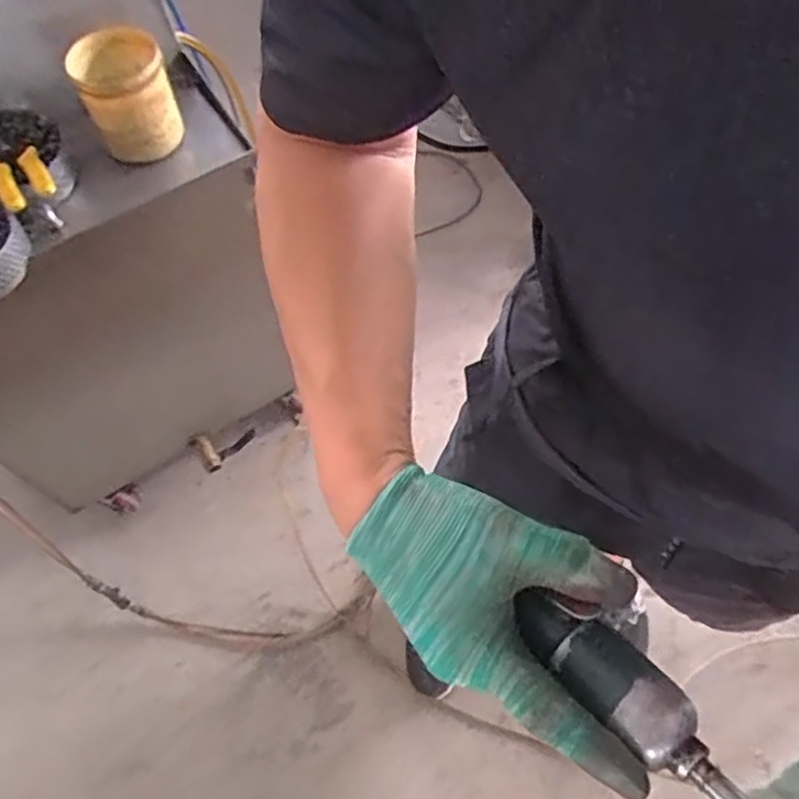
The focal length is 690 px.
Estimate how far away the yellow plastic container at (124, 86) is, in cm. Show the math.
Endpoints: (97, 29), (162, 159)
Physical size ≈ 16.8 cm
Size in the image = √((162 - 97)² + (159 - 29)²) = 145 px
Distance from the camera = focal length × physical size / size in the image = 690 × 16.8 / 145 = 79.9 cm
